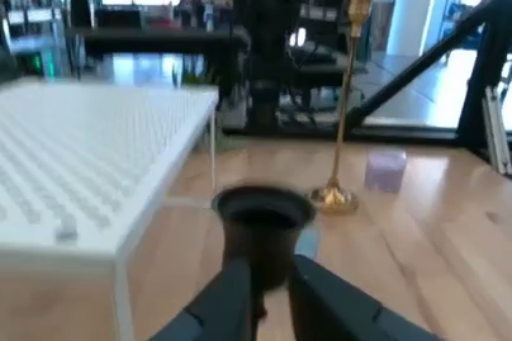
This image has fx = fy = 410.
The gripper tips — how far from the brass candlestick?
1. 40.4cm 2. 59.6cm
1
